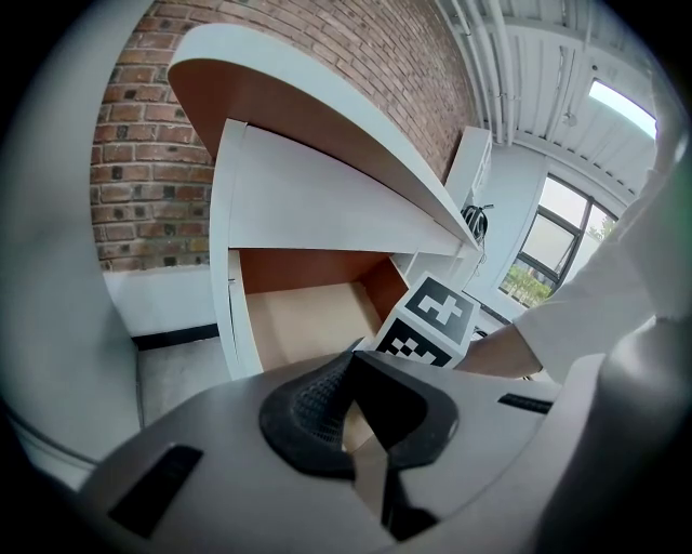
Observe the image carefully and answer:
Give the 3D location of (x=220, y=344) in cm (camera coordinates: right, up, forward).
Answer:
(-59.0, -32.0, 60.3)

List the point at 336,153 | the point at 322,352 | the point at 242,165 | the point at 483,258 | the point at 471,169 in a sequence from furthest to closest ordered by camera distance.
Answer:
the point at 483,258 → the point at 471,169 → the point at 322,352 → the point at 336,153 → the point at 242,165

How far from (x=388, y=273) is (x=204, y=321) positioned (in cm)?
75.0

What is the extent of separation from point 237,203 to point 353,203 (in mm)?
98

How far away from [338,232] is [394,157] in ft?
0.301

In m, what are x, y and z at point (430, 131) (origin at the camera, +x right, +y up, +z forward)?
(0.616, 1.078, 0.905)

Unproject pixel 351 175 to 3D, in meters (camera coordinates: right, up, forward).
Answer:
(0.003, 0.085, 0.127)

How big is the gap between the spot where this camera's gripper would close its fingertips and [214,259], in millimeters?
119

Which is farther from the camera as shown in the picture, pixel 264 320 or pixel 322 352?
pixel 322 352

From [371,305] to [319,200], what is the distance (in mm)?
289

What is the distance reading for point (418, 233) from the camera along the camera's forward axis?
276 mm

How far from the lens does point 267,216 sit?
103 millimetres

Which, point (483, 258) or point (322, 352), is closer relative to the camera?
point (322, 352)

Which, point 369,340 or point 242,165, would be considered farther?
point 369,340

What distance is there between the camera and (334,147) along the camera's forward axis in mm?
88

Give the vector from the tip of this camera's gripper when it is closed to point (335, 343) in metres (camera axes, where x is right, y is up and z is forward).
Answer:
(-0.029, -0.060, 0.148)

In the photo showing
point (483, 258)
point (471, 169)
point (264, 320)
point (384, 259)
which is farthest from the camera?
point (483, 258)

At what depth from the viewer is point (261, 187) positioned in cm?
9.0

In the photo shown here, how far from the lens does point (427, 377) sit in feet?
0.227

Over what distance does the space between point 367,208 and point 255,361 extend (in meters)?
0.171

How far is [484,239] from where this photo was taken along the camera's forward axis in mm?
2056

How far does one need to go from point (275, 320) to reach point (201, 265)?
1.751 feet

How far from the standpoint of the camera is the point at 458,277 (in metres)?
1.360

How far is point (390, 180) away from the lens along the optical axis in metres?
0.129

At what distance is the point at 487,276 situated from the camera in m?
2.097

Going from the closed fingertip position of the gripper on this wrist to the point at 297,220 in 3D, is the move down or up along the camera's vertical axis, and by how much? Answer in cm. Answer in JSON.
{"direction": "up", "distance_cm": 9.6}

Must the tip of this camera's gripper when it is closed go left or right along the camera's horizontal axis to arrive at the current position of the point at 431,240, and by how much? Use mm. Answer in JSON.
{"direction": "right", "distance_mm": 186}
